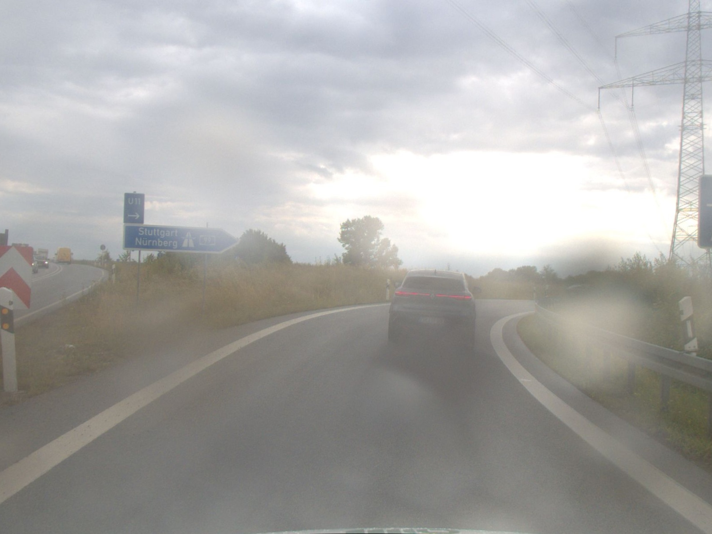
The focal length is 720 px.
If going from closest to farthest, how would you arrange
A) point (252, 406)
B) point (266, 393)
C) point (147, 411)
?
1. point (147, 411)
2. point (252, 406)
3. point (266, 393)

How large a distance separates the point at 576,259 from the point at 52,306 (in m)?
6.64

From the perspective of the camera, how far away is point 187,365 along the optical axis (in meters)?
9.96

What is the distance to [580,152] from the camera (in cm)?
879

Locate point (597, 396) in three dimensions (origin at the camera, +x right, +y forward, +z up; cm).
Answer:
(319, 948, -163)

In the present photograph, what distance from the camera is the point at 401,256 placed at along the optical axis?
1366cm

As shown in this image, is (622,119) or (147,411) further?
(622,119)

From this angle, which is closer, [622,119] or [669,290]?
[669,290]

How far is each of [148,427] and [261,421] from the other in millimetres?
1027

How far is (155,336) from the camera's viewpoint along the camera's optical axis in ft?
45.9

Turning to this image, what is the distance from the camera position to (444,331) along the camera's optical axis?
1349cm

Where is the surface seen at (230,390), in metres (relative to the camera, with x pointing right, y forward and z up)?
(-1.47, 8.46, -1.38)

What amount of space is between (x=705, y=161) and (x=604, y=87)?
149cm

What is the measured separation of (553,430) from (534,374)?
169 inches

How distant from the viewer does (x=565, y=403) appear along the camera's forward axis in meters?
8.64

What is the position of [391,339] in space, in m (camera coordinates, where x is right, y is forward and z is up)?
(0.68, 13.61, -1.31)

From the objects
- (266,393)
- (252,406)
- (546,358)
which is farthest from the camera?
(546,358)

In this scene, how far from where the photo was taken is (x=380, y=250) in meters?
13.6

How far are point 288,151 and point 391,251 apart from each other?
1033cm

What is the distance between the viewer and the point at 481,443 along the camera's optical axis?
640cm

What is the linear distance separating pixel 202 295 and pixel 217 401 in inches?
752

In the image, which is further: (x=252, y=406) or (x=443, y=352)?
(x=443, y=352)

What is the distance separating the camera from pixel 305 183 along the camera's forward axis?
22.7 meters
